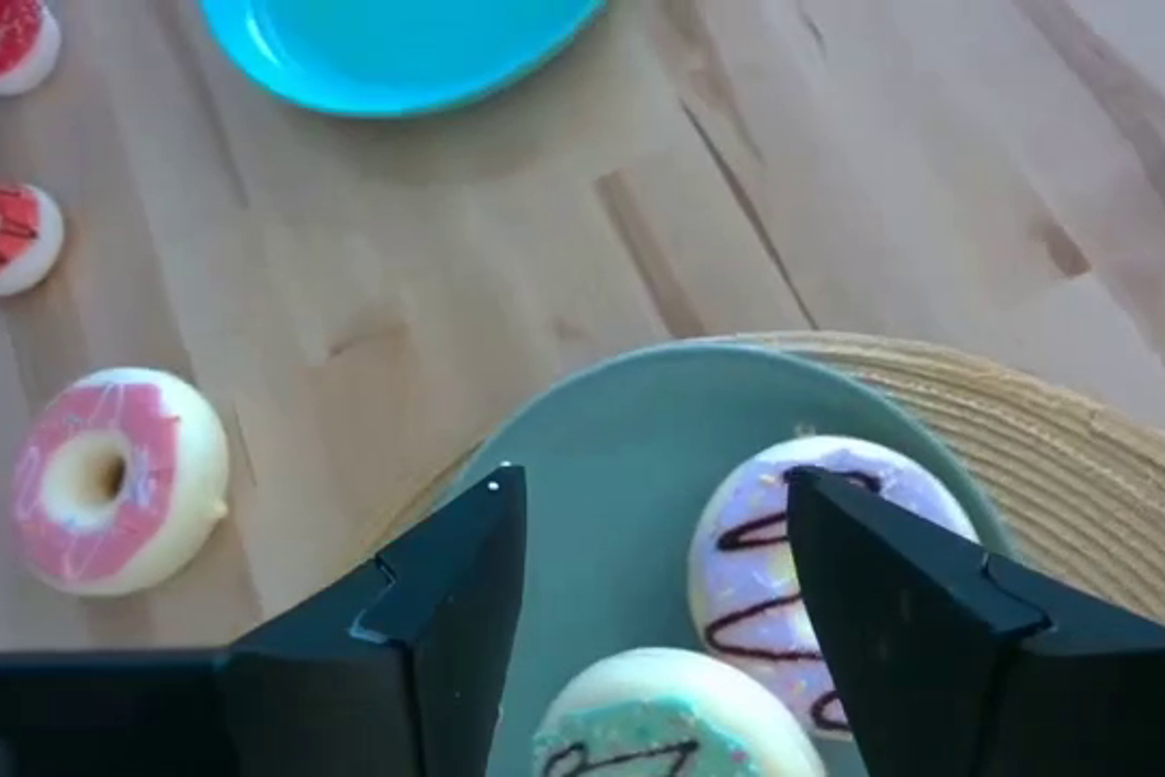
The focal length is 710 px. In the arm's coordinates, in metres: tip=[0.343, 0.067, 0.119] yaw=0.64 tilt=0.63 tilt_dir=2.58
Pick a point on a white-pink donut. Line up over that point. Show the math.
White-pink donut: pixel (121, 473)
Where the gripper would land: (726, 522)
Error right in the image ≈ -0.222 m
Error up in the image ≈ 0.018 m
Image right, in the arm's axes = (cos(yaw), sin(yaw)) = (cos(0.64), sin(0.64)) = (0.802, 0.597)
Image up, in the arm's axes = (-sin(yaw), cos(yaw)) = (-0.597, 0.802)
Move = error right × image right + error up × image up = -0.222 × (0.802, 0.597) + 0.018 × (-0.597, 0.802) = (-0.189, -0.118) m
New position = tip + move = (0.343, 0.067) + (-0.189, -0.118) = (0.154, -0.051) m
Length of the move = √((-0.189)² + (-0.118)²) = 0.223 m
Lined up to begin with (within 0.02 m)? 0.223 ≥ 0.02, so no
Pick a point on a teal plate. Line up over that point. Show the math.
Teal plate: pixel (631, 441)
Where the gripper would land: (726, 522)
Error right in the image ≈ -0.032 m
Error up in the image ≈ 0.027 m
Image right, in the arm's axes = (cos(yaw), sin(yaw)) = (cos(0.64), sin(0.64)) = (0.802, 0.597)
Image up, in the arm's axes = (-sin(yaw), cos(yaw)) = (-0.597, 0.802)
Move = error right × image right + error up × image up = -0.032 × (0.802, 0.597) + 0.027 × (-0.597, 0.802) = (-0.042, 0.003) m
New position = tip + move = (0.343, 0.067) + (-0.042, 0.003) = (0.301, 0.070) m
Length of the move = √((-0.042)² + 0.003²) = 0.042 m
Lined up to begin with (within 0.02 m)? 0.042 ≥ 0.02, so no
